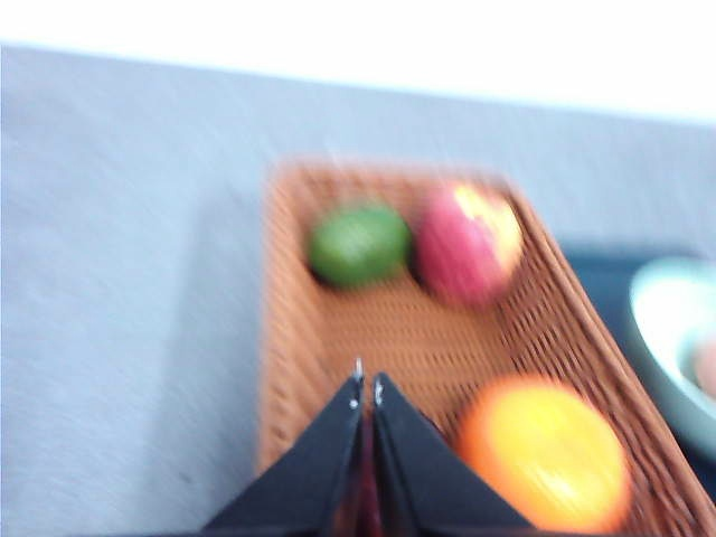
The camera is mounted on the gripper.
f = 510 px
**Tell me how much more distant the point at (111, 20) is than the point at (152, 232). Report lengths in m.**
0.204 metres

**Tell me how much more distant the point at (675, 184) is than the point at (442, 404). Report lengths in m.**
0.294 metres

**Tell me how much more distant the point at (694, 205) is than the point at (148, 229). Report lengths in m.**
0.168 metres

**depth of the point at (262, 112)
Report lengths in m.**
0.582 metres

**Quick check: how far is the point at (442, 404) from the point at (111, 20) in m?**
0.593 metres

